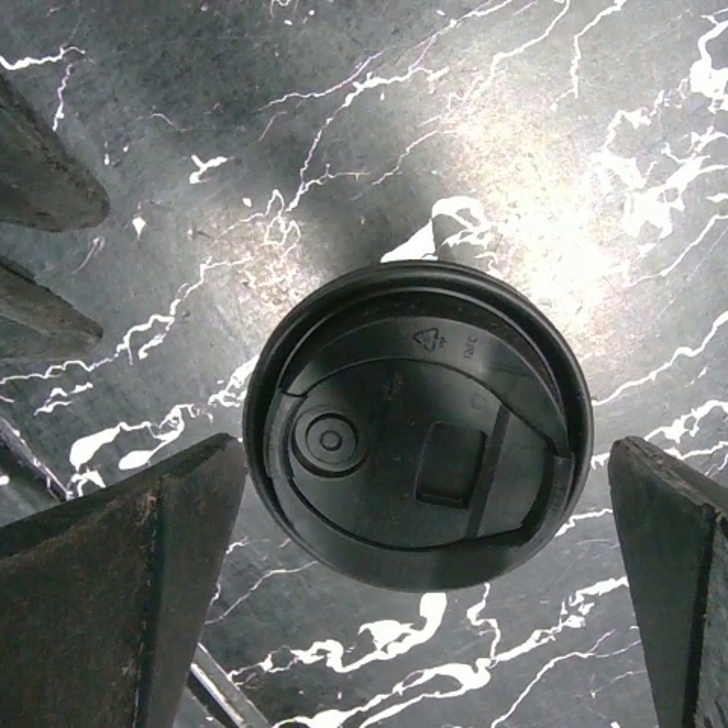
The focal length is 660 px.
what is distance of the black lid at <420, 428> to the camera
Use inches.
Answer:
6.1
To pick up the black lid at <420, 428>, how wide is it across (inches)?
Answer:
3.4
